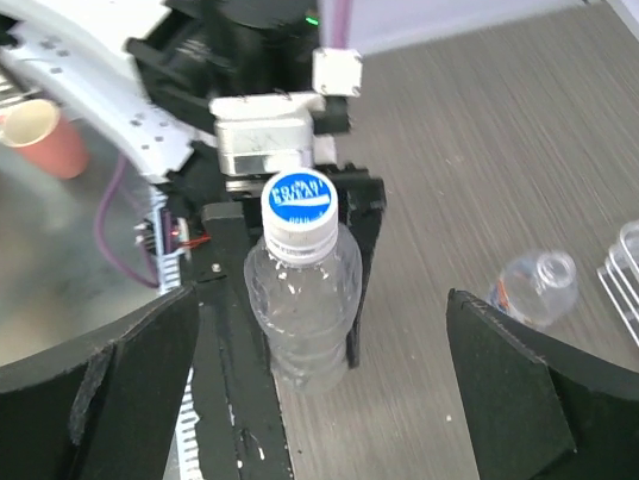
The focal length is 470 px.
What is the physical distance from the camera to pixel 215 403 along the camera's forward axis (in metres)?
0.57

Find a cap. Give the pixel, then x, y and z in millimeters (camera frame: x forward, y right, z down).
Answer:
(301, 207), at (174, -7, -12)

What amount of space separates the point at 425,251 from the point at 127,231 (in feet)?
1.42

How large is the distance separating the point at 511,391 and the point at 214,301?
565mm

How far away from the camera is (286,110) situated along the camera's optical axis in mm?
204

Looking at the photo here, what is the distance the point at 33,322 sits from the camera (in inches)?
25.33

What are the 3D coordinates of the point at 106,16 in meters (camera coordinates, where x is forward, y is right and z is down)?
(0.335, -0.153, -0.161)

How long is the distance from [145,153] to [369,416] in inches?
15.59

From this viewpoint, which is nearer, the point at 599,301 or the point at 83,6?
the point at 83,6

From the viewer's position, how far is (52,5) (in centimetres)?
34.1

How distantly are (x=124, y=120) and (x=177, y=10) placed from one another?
19.5 centimetres

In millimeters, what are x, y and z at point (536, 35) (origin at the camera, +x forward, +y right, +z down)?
(781, 370, -350)

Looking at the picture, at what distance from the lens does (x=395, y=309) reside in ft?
1.98

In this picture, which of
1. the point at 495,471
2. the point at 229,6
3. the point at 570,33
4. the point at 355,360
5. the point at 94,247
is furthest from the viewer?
the point at 570,33

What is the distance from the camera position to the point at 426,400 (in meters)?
0.55

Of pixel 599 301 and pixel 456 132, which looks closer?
pixel 599 301

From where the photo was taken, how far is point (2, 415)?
0.198ft

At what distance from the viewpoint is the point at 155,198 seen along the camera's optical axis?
2.327ft
